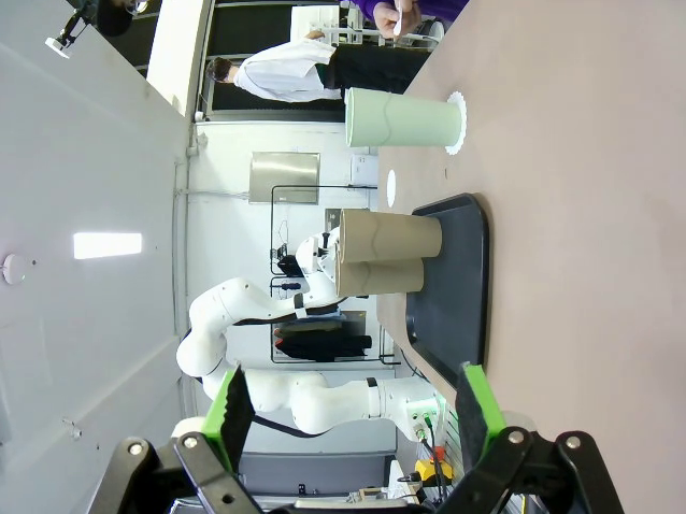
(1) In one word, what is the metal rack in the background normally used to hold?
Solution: Clothes
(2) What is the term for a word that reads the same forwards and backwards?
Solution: A palindrome
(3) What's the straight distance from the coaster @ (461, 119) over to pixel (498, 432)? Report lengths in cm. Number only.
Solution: 50.2
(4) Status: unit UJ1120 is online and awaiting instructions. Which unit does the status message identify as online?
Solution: The unit identified as online is UJ1120.
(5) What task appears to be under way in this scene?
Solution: Moving cups between coasters and a tray
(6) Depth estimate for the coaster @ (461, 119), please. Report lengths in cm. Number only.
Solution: 51.4
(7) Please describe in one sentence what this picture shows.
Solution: The picture, which appears rotated sideways, shows a table with a black tray, two tan cups and a pale green cup, with a white robot arm and people in the background.
